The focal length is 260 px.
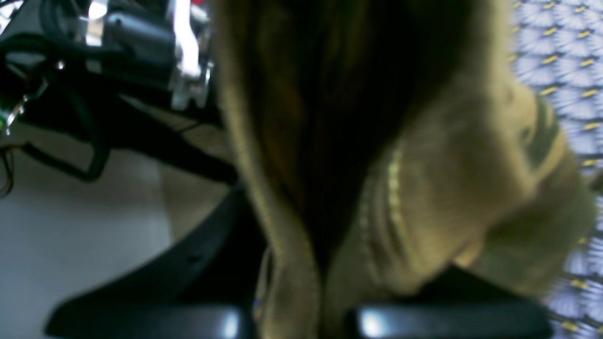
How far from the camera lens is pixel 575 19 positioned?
0.633 ft

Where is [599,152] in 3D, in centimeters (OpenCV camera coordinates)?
(19.8, -1.1, 16.8)

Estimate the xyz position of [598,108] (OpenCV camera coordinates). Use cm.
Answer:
(20.4, -4.2, 17.4)

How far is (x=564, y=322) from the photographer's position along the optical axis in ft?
0.508

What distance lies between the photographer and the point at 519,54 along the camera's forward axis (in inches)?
8.08

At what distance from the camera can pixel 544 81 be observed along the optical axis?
193 millimetres

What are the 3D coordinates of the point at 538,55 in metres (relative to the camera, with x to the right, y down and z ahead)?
(0.185, -0.089, 0.199)

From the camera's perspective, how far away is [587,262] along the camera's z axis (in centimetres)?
15.0

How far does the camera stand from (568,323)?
154mm

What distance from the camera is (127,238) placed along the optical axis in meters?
1.151

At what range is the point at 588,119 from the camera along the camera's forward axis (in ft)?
0.575

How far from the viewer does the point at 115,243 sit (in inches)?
43.63

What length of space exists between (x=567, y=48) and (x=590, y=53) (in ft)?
0.046
